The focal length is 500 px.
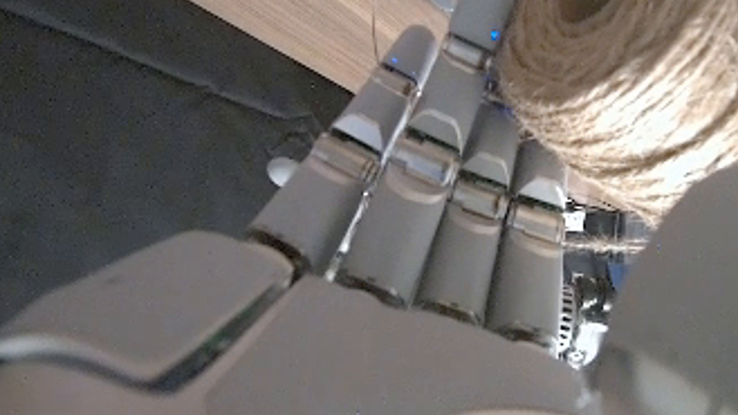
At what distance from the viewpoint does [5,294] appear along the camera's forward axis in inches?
19.62

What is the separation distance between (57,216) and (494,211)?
0.495 meters

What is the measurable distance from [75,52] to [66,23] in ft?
0.079

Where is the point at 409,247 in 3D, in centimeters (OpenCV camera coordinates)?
(1.0, 0.8, 10.9)

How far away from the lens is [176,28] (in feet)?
1.859

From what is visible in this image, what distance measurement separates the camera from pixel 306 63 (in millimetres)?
651

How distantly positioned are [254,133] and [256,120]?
0.58 inches

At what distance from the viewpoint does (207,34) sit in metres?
0.581

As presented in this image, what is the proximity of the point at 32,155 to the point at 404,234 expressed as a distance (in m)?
0.494

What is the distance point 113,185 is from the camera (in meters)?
0.537

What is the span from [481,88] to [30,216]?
19.42 inches

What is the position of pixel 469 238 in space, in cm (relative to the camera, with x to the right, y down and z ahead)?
(2.4, 0.7, 11.5)

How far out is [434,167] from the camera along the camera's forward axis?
0.119m

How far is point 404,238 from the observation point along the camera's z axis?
0.110 metres

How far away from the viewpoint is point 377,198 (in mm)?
115

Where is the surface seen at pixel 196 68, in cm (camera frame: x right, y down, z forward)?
(-17.3, -13.6, 57.5)

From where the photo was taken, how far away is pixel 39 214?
50.9cm

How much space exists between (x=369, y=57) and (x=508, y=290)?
50.5cm
